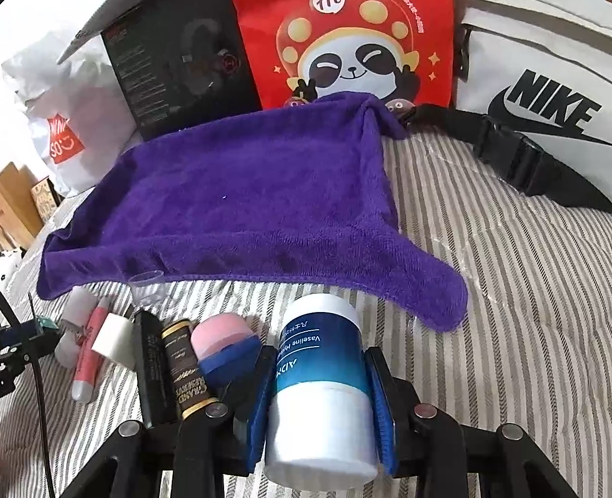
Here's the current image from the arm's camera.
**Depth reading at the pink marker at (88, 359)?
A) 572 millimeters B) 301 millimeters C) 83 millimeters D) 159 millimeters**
D

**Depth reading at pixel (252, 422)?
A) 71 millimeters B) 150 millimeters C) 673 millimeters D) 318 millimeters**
A

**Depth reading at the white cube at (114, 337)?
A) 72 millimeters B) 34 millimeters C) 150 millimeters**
C

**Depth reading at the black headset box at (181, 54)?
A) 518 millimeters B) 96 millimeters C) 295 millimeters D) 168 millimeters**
C

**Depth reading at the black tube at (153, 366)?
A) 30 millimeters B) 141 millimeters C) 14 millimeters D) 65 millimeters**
B

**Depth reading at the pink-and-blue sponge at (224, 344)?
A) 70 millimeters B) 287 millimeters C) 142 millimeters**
C

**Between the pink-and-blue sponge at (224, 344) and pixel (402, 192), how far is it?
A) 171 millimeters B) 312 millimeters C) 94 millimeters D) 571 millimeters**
A

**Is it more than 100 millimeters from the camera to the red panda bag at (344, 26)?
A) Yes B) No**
A

